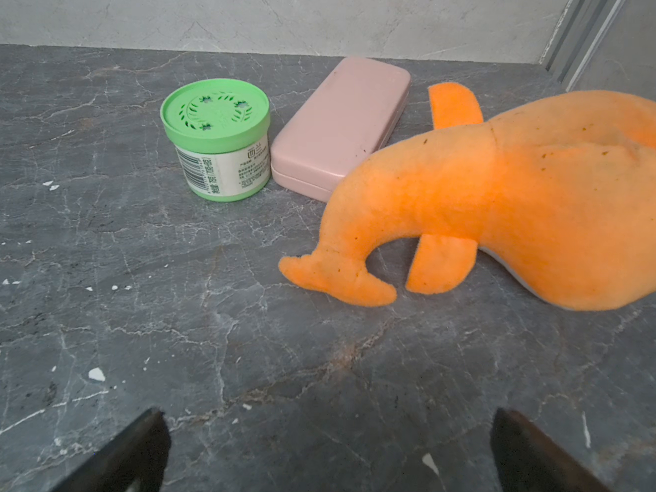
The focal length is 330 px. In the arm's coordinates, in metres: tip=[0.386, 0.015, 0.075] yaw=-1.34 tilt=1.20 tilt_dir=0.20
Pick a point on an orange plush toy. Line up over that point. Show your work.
Orange plush toy: pixel (583, 186)
Where the gripper would land: (329, 469)
Offset right in the image ≈ 0.115 m
Offset up in the image ≈ 0.094 m
Image right, in the arm's axes = (cos(yaw), sin(yaw)) = (cos(-1.34), sin(-1.34)) = (0.229, -0.973)
Image up, in the arm's axes = (-sin(yaw), cos(yaw)) = (0.973, 0.229)
Move = offset right · image right + offset up · image up = 0.115 · (0.229, -0.973) + 0.094 · (0.973, 0.229) = (0.118, -0.090) m
New position = tip + move = (0.386, 0.015) + (0.118, -0.090) = (0.504, -0.075) m
Length of the move = √(0.118² + (-0.090)²) = 0.148 m
Lined up to begin with (within 0.02 m)? 0.148 ≥ 0.02, so no
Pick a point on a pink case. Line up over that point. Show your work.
Pink case: pixel (342, 124)
Where the gripper would land: (329, 469)
Offset right in the image ≈ 0.004 m
Offset up in the image ≈ 0.195 m
Image right, in the arm's axes = (cos(yaw), sin(yaw)) = (cos(-1.34), sin(-1.34)) = (0.229, -0.973)
Image up, in the arm's axes = (-sin(yaw), cos(yaw)) = (0.973, 0.229)
Move = offset right · image right + offset up · image up = 0.004 · (0.229, -0.973) + 0.195 · (0.973, 0.229) = (0.191, 0.041) m
New position = tip + move = (0.386, 0.015) + (0.191, 0.041) = (0.577, 0.056) m
Length of the move = √(0.191² + 0.041²) = 0.195 m
Lined up to begin with (within 0.02 m)? 0.195 ≥ 0.02, so no
